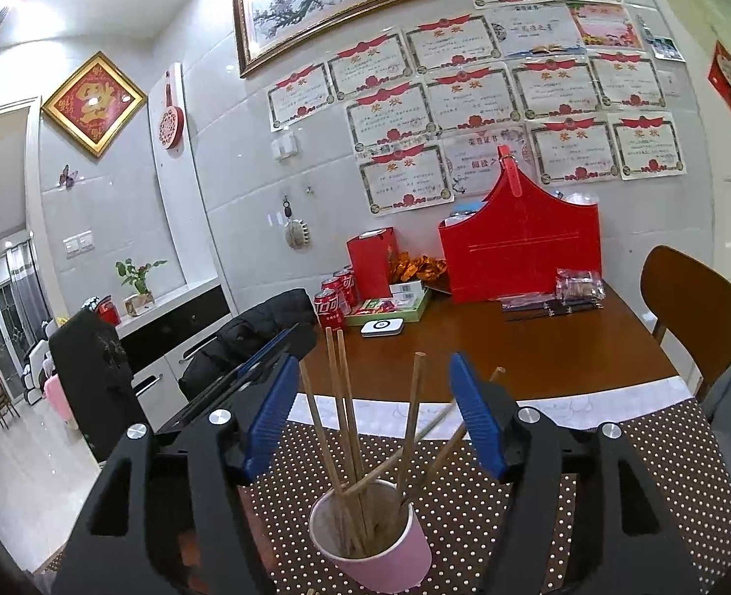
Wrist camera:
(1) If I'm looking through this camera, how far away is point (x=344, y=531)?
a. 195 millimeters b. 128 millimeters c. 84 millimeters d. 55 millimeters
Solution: a.
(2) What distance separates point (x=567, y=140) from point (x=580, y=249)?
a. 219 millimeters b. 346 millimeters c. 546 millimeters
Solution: b.
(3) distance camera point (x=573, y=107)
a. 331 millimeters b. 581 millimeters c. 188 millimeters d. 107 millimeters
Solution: b.
